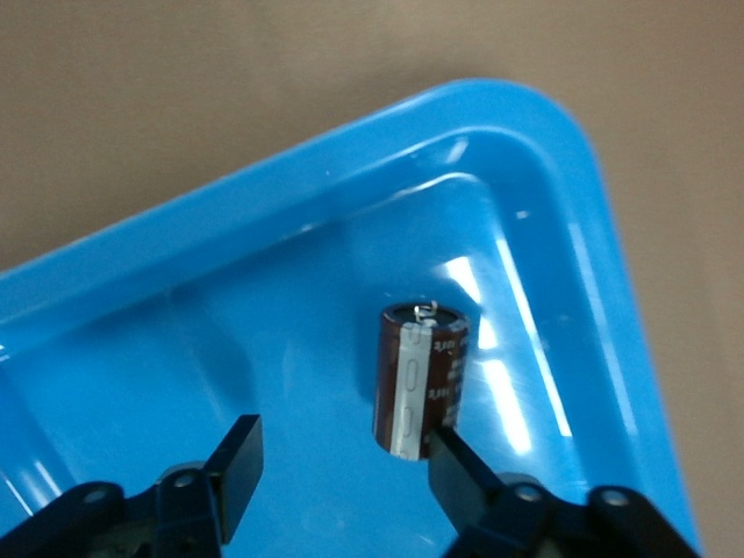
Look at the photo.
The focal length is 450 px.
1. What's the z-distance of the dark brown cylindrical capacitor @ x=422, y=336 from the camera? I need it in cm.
approx. 13.7cm
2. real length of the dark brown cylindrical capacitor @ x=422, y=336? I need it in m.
approx. 0.051m
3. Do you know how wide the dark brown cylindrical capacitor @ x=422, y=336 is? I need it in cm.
approx. 2.7cm
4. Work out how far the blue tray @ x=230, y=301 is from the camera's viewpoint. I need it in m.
approx. 0.160m
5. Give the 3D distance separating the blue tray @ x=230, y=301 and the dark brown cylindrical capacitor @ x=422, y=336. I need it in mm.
approx. 70mm
